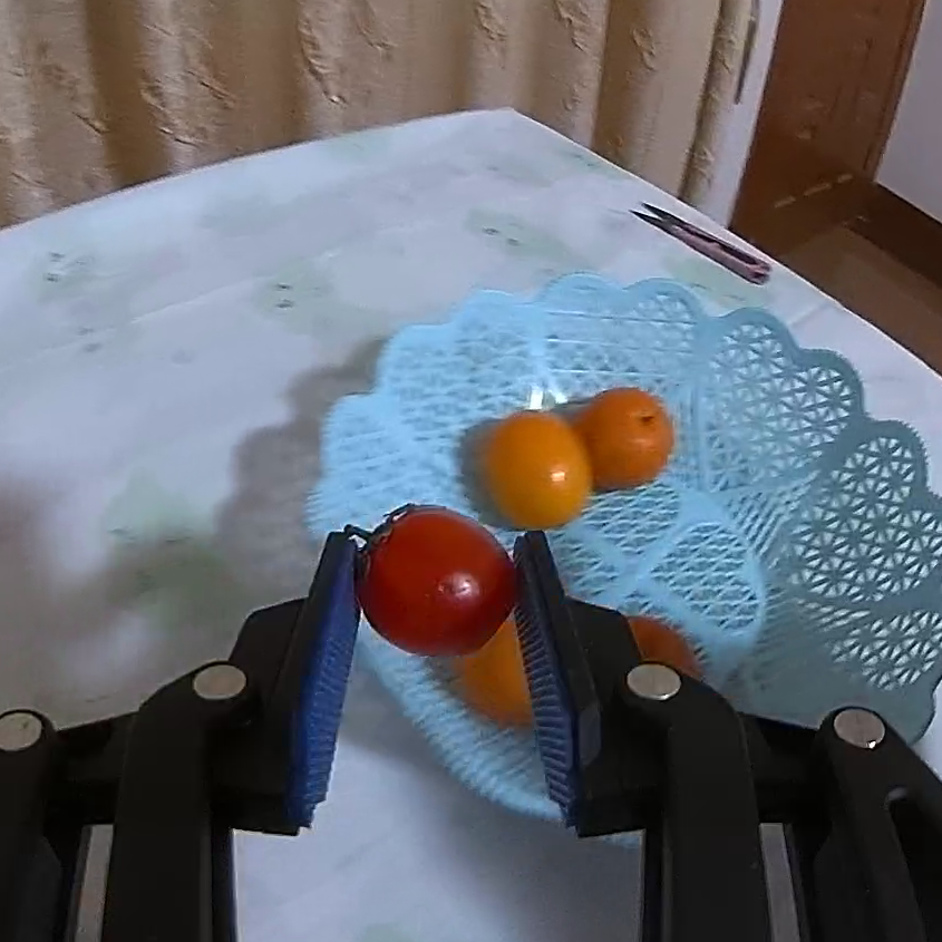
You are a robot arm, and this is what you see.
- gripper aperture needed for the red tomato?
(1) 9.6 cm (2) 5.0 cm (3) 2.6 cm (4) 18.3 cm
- 3
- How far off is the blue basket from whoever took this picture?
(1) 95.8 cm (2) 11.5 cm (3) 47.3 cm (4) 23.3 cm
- 4
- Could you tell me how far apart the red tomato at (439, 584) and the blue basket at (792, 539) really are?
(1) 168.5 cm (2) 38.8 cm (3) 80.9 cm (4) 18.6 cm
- 4
